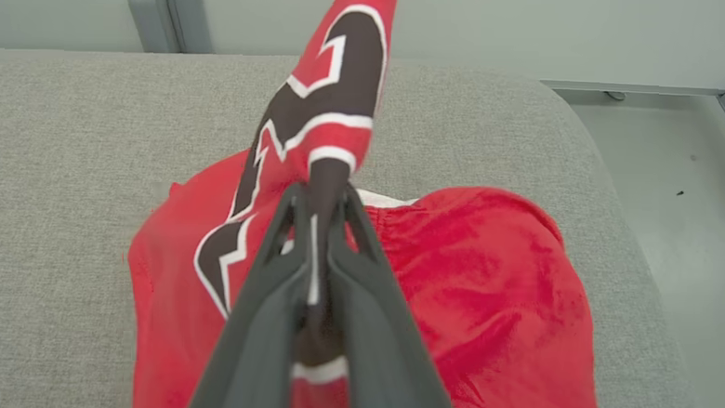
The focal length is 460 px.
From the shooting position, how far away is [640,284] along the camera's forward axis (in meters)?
0.308

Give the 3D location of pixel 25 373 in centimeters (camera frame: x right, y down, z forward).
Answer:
(-17.2, 8.8, 22.0)

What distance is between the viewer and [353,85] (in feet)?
0.332

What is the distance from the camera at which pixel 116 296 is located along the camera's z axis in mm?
245

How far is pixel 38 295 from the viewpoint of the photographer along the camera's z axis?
23.8 centimetres

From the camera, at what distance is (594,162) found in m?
0.359

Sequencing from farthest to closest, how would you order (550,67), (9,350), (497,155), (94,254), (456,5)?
(550,67) > (456,5) > (497,155) > (94,254) > (9,350)

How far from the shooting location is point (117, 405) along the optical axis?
22.2 cm

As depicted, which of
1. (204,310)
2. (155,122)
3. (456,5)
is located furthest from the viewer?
(456,5)

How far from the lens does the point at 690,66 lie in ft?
2.506

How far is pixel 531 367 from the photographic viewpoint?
22.9 cm

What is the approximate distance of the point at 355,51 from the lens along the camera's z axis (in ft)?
0.346

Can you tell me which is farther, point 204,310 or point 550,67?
point 550,67

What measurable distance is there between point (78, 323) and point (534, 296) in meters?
0.242

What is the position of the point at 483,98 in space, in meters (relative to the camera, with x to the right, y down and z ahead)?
(0.098, -0.085, 0.377)

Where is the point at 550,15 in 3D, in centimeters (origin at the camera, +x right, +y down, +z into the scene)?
(26.7, -26.8, 65.9)

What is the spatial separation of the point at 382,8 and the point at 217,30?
607mm

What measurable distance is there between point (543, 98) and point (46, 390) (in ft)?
1.313

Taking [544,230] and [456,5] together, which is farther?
[456,5]

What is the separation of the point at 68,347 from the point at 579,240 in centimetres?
30.8

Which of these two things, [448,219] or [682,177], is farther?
[682,177]

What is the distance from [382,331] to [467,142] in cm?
29.4

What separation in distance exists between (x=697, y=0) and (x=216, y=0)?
664 mm
